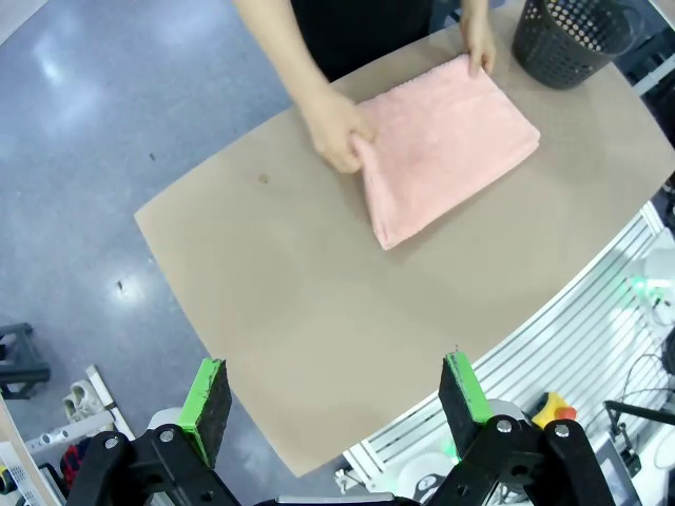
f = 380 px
**Question:** The spot at (63, 128) and the spot at (446, 146): distance?
A: 208.5 centimeters
B: 148.4 centimeters
**Answer:** A

**Question:** What's the depth of the spot at (598, 299) in this frame?
A: 79.7 centimeters
B: 434.8 centimeters
C: 247.0 centimeters
D: 140.3 centimeters
**Answer:** A

**Question:** The spot at (496, 315) — depth?
A: 92.6 centimeters
B: 65.6 centimeters
**Answer:** B

**Question:** Let me know the depth of the spot at (302, 253).
A: 113.3 centimeters
B: 67.7 centimeters
C: 189.6 centimeters
D: 317.4 centimeters
**Answer:** B

**Question:** Say which is nearer to the lens: the spot at (73, 208) or the spot at (446, 146).
A: the spot at (73, 208)
B: the spot at (446, 146)
**Answer:** B

**Question:** Need depth of the spot at (63, 128) from the camera.
A: 104.3 centimeters
B: 168.4 centimeters
**Answer:** B

